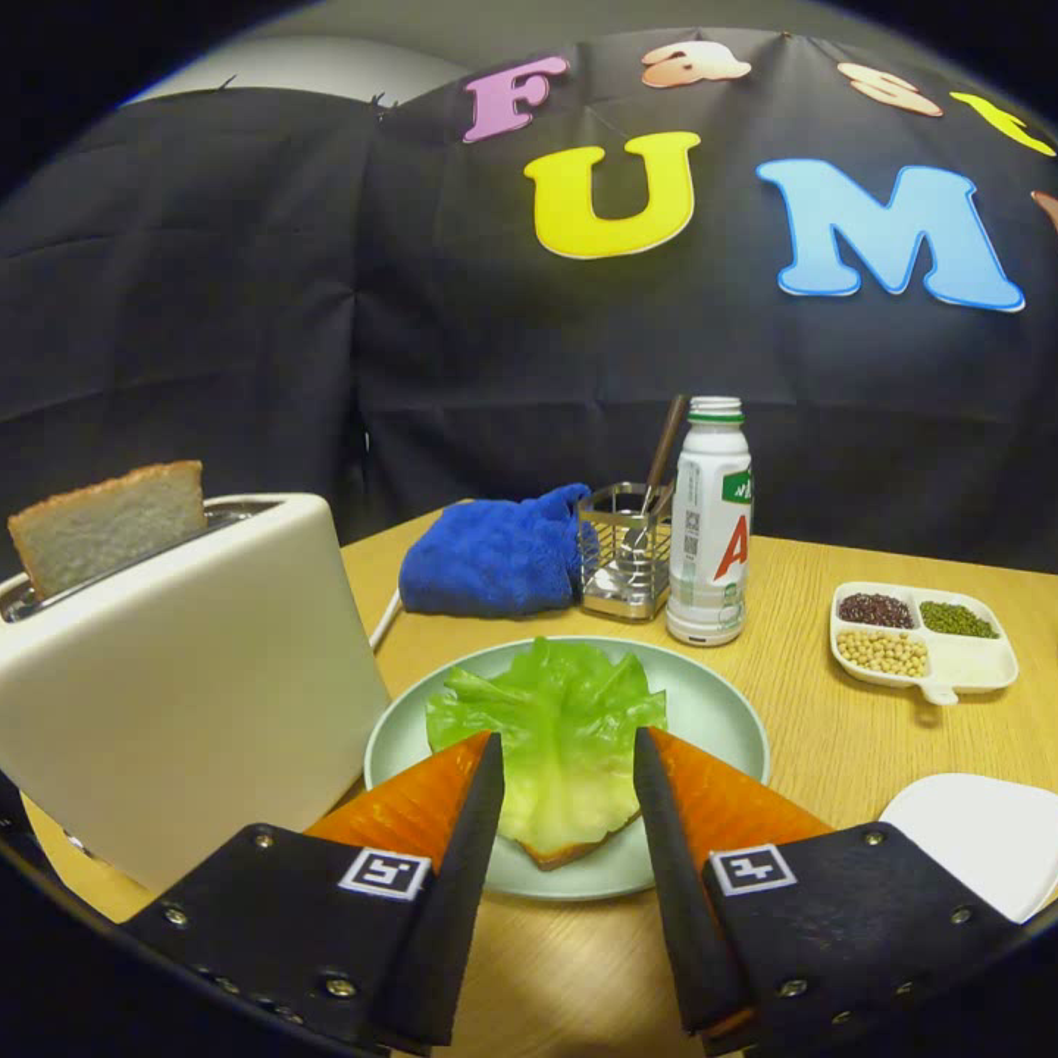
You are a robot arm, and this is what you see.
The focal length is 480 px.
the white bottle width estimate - 57 mm
